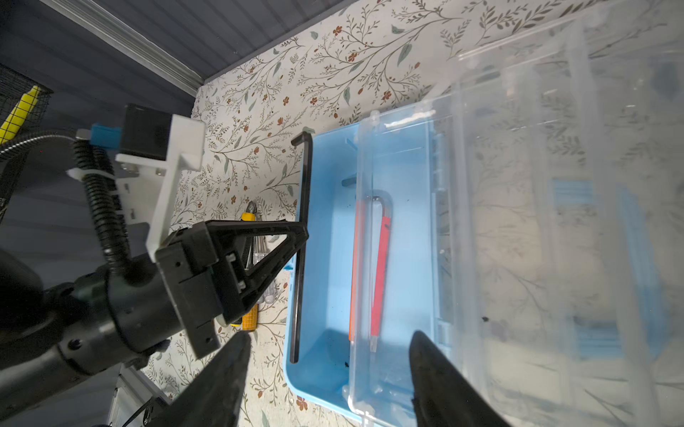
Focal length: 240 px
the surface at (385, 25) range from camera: 368 millimeters
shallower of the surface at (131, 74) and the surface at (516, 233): the surface at (516, 233)
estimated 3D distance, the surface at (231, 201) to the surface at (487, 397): 478 millimeters
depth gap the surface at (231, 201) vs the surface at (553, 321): 297 millimeters
